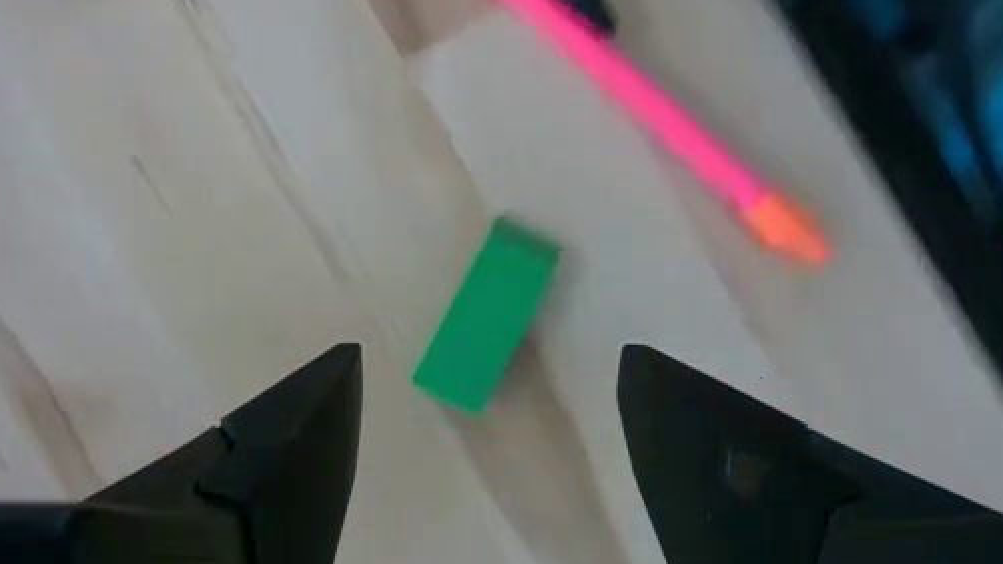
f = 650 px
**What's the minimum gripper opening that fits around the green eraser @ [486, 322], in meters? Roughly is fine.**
0.02 m

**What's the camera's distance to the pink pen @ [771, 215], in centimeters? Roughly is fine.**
17 cm

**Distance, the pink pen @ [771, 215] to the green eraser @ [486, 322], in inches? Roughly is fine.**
3 in

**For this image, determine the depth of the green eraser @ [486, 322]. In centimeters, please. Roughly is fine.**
17 cm

